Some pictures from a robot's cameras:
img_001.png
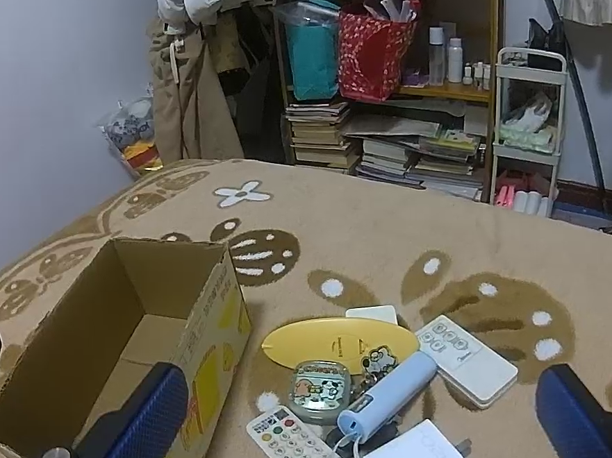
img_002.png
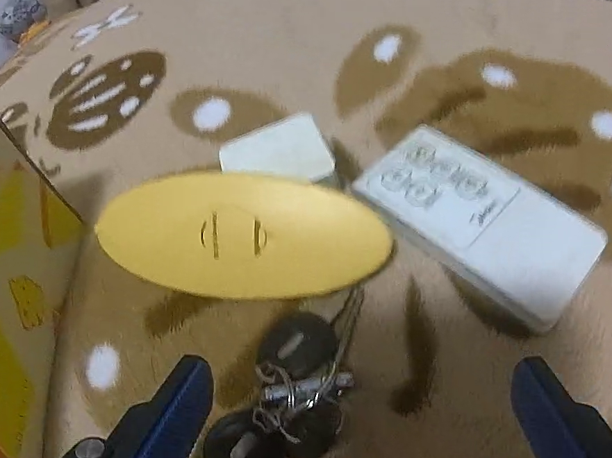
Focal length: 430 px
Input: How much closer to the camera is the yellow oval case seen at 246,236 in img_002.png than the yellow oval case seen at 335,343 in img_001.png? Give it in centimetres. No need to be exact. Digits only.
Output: 22
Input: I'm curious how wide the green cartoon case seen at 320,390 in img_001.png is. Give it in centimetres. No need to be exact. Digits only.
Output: 5
